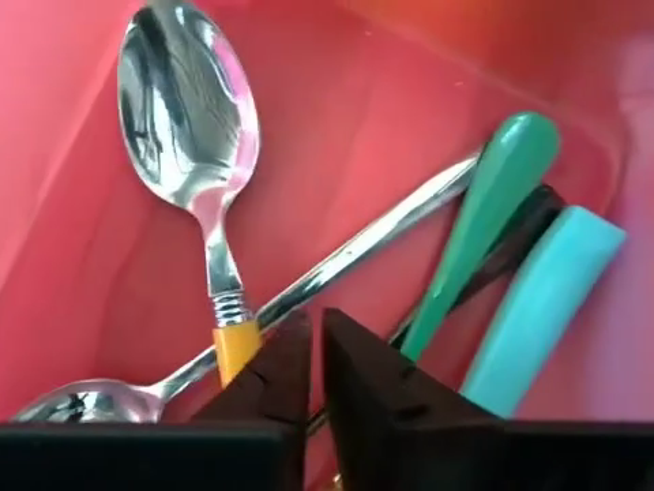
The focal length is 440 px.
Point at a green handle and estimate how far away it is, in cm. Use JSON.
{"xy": [519, 154], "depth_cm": 13.4}
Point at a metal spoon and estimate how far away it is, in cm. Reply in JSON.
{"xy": [185, 102], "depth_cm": 13.0}
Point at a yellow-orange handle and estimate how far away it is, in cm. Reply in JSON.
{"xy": [237, 338], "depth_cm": 12.9}
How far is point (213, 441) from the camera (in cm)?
3.5
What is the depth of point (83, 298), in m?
0.144
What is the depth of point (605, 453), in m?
0.035
